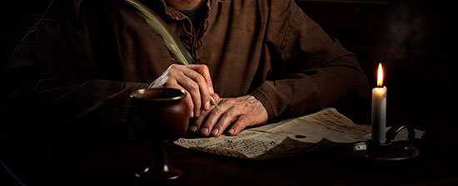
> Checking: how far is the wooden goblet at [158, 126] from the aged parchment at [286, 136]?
About 0.37 m apart.
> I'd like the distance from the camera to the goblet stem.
About 1.33 m from the camera.
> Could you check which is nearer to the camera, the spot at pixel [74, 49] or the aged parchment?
The aged parchment is the nearer one.
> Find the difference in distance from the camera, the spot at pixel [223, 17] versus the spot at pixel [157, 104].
About 0.83 m further away.
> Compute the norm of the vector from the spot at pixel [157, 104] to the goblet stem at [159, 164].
0.11 m or so.
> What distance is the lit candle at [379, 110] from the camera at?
That's 1.38 m.
